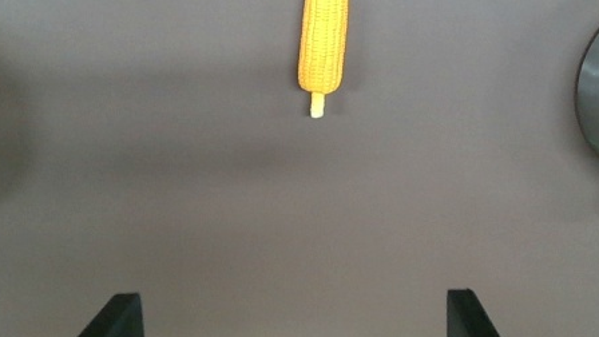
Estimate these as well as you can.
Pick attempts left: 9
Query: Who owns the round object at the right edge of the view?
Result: The photo can't show that.
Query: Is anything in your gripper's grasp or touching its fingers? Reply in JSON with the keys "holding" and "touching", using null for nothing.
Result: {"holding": null, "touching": null}
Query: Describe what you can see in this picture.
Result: A yellow toy corn cob lies on a plain grey surface near the top, with part of a round grey object at the right edge and two dark gripper fingertips at the bottom.
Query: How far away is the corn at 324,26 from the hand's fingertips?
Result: 41.3 centimetres
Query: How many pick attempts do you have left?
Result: 9 pick attempts
